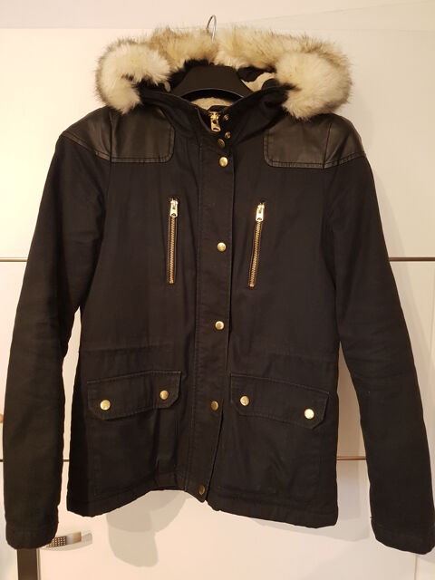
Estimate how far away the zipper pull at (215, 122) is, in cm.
67.6
